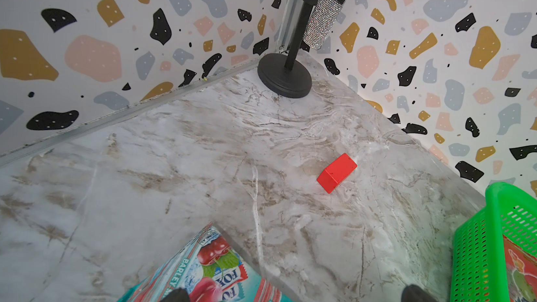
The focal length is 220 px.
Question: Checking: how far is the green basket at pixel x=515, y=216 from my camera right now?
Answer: approximately 336 mm

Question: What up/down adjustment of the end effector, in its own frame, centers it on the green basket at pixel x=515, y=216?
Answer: 118 mm down

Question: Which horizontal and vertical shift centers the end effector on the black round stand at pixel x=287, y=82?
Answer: 15 mm left and 46 mm up

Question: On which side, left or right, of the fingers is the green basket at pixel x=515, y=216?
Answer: right

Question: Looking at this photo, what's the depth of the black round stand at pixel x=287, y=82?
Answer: approximately 405 mm

